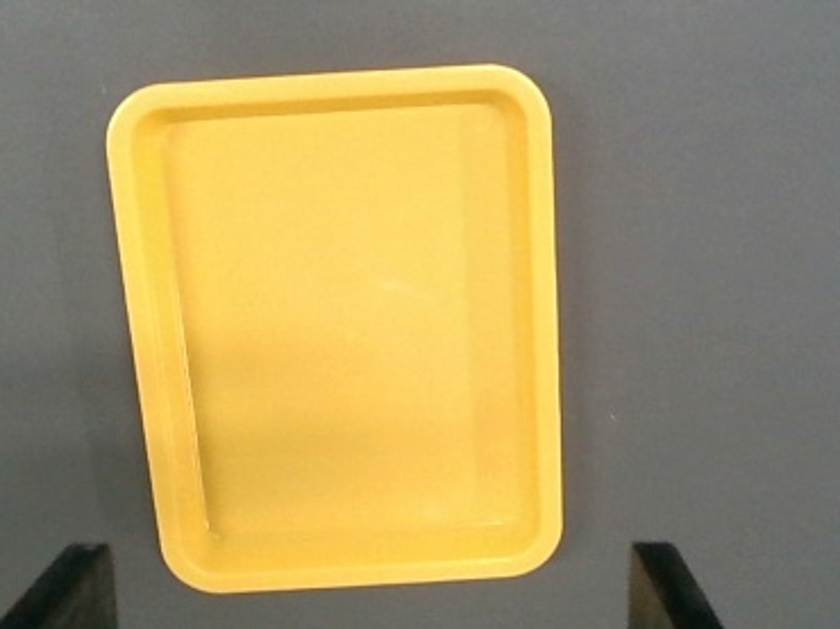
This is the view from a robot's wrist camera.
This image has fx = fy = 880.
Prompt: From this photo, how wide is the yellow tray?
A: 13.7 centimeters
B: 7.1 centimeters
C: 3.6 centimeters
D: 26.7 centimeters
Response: D

